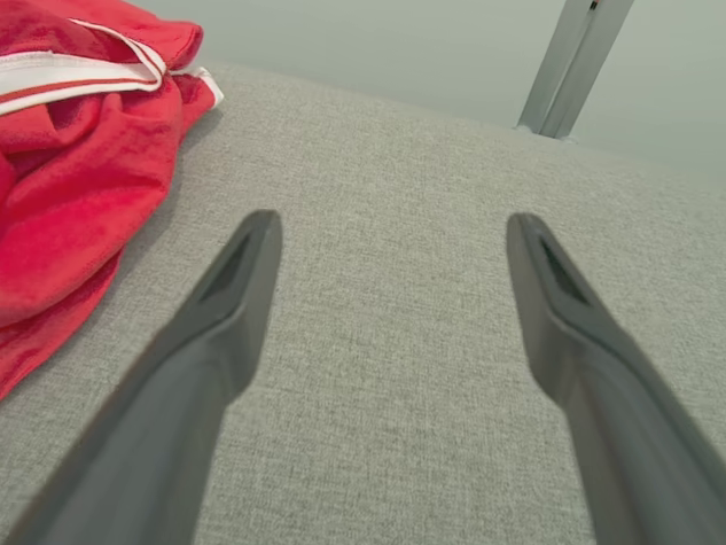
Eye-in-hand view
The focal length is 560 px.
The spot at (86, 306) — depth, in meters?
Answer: 0.224 m
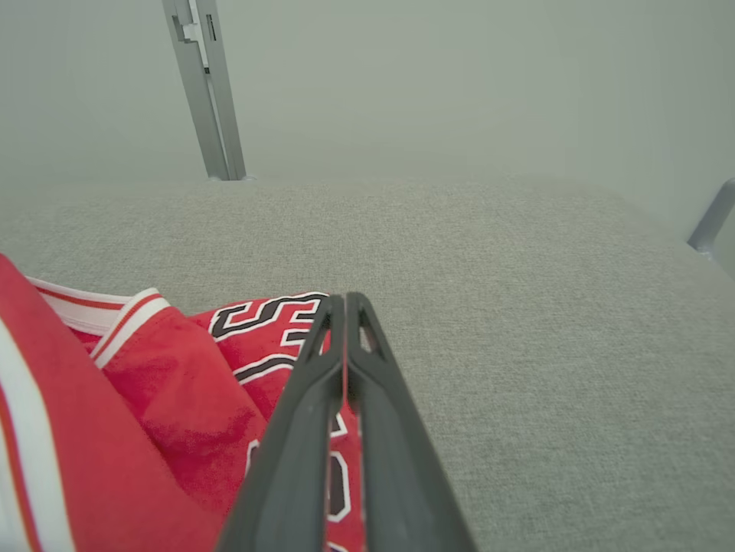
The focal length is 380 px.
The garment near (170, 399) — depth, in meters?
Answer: 0.146 m
